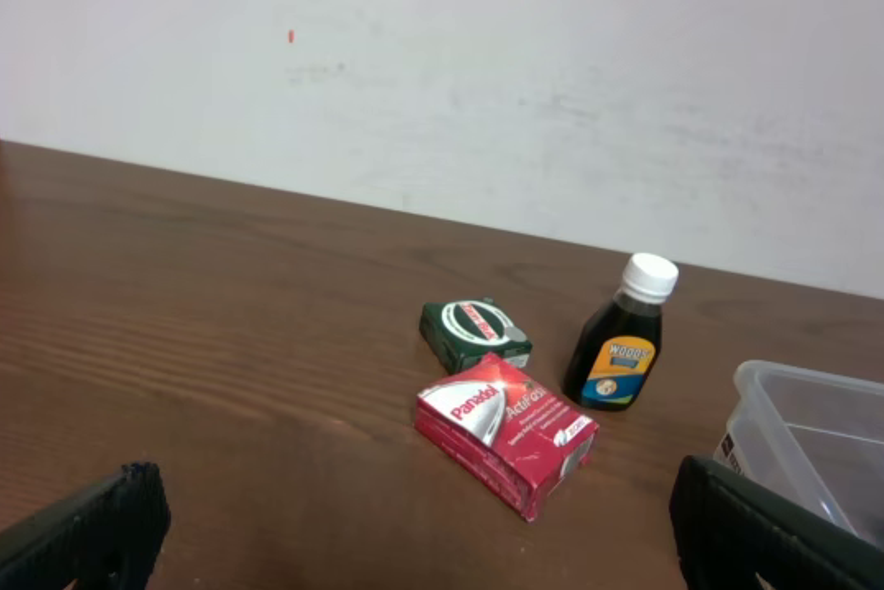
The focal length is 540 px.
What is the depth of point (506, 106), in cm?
54.0
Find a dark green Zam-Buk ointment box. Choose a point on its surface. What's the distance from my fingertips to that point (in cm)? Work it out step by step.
Where the fingertips would meet: at (402, 485), depth ≈ 9.5 cm
Dark green Zam-Buk ointment box: at (470, 331), depth ≈ 38.8 cm
Ahead = object depth − fingertip depth = 38.8 − 9.5 = 29.3 cm
Right of the fingertips ≈ 4.7 cm
Down from the fingertips ≈ -0.9 cm
Straight-line distance = √(ahead² + right² + down²) = √(29.3² + 4.7² + (-0.9)²) = 29.7 cm
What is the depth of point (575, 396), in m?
0.375
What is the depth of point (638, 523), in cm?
29.7
